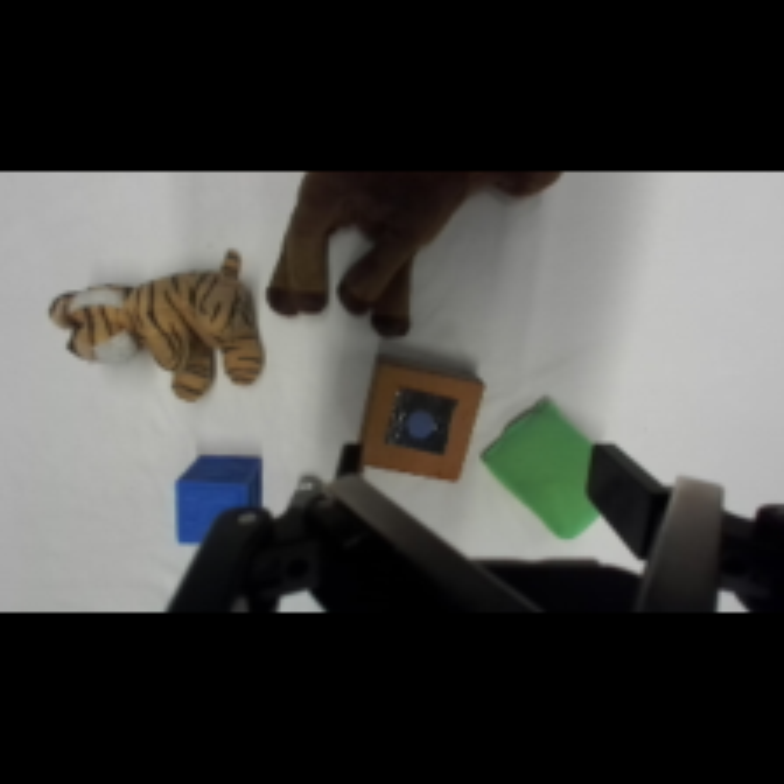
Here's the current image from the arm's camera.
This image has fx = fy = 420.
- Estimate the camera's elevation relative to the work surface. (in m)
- 0.367 meters
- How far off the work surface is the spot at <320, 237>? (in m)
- 0.046 meters
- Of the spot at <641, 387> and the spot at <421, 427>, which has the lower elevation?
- The spot at <641, 387>
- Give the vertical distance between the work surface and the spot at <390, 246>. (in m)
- 0.053 meters
